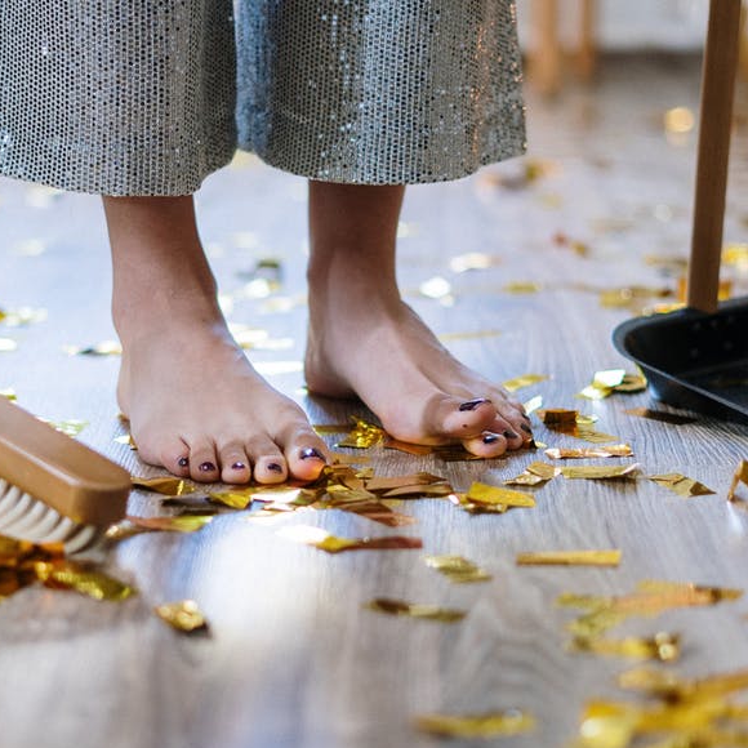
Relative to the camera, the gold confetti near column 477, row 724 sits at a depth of 855 mm.
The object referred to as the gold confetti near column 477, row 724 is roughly 46 mm long.
